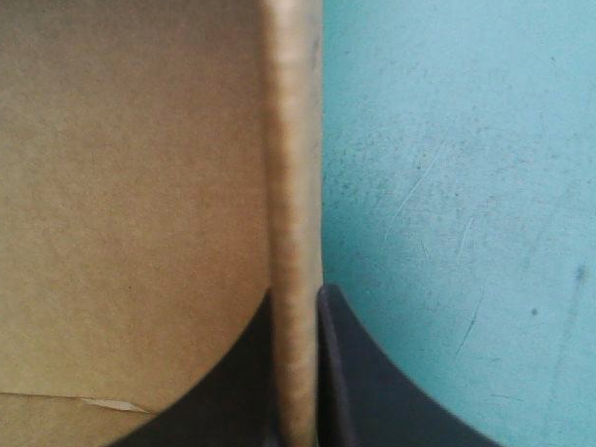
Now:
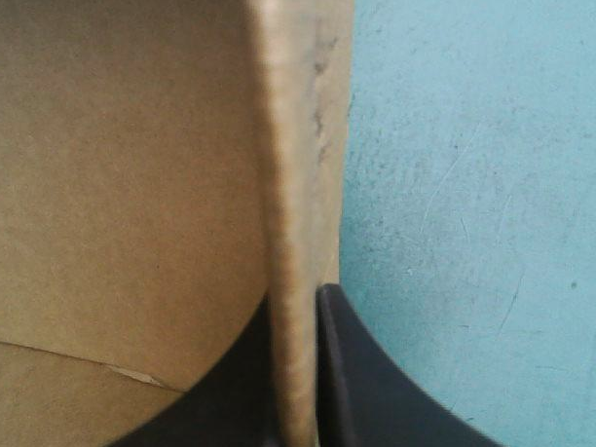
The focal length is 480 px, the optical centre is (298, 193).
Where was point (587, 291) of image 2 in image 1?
[549, 319]
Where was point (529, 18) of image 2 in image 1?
[498, 35]
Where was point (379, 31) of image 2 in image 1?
[347, 52]
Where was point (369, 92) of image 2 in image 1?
[335, 112]
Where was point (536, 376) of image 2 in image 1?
[491, 404]
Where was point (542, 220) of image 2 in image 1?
[504, 243]
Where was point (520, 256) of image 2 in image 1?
[480, 280]
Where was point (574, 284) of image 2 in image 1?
[534, 311]
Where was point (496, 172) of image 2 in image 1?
[458, 194]
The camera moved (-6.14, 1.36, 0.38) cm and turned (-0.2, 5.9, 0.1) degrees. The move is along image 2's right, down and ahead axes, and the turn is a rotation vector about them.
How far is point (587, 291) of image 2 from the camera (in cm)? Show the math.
In image 1: (549, 319)
Lens distortion: small
Corrected for the turn = (549, 319) rotated by (0.2, -5.9, -0.1) degrees = (489, 311)
Parallax in x = 489 − 587 = -98 px
Pixels from centre = 489 − 298 = 191 px
Depth = (focal length × move right − pixels from centre × move ahead) / parallax = (480 × (-6.14) − 191 × 0.38) / (-98) = (-2947.2 − 72.58) / (-98) = -3019.78 / (-98) = 30.8 cm
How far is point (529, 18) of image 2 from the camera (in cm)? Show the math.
In image 1: (498, 35)
Lens distortion: small
Corrected for the turn = (498, 35) rotated by (0.2, -5.9, -0.1) degrees = (442, 39)
Parallax in x = 442 − 529 = -87 px
Pixels from centre = 442 − 298 = 144 px
Depth = (focal length × move right − pixels from centre × move ahead) / parallax = (480 × (-6.14) − 144 × 0.38) / (-87) = (-2947.2 − 54.72) / (-87) = -3001.92 / (-87) = 34.5 cm
